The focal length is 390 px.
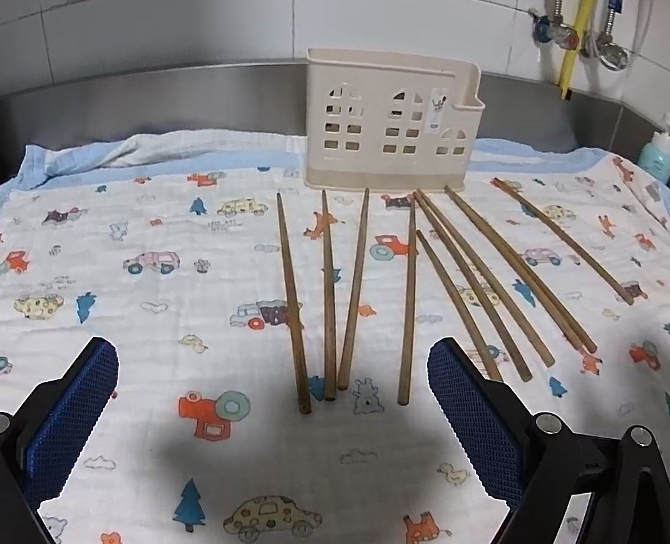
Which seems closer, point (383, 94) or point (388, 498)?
point (388, 498)

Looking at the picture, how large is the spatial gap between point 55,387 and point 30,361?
0.711 feet

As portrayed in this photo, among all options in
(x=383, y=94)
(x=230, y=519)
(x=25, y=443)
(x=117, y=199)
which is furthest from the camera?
(x=117, y=199)

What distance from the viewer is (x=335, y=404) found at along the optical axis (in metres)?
0.237

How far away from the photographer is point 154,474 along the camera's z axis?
0.184 meters

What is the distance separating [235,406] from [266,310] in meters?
0.082

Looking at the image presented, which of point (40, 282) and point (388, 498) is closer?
point (388, 498)

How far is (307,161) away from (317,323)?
0.644 ft

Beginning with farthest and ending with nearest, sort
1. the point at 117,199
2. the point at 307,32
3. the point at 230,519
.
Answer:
the point at 307,32, the point at 117,199, the point at 230,519

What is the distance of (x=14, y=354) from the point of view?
0.703 feet

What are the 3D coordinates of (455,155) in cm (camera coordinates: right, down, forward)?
(13.9, -12.6, 40.6)

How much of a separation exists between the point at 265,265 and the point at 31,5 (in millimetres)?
455

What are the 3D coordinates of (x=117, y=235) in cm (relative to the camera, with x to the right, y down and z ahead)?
(-20.8, -3.2, 32.8)

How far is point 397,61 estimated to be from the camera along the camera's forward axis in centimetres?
37.7

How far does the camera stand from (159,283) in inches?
11.50

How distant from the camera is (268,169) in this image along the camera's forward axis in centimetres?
43.5

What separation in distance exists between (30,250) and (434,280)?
387 mm

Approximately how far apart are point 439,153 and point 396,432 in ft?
0.972

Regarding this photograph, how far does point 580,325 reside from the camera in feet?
0.959

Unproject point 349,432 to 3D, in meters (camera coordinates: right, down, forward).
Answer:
(0.012, 0.099, 0.224)

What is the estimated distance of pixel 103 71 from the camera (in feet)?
1.249

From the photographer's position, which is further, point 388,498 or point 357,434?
point 357,434

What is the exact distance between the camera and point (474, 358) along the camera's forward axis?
0.886ft
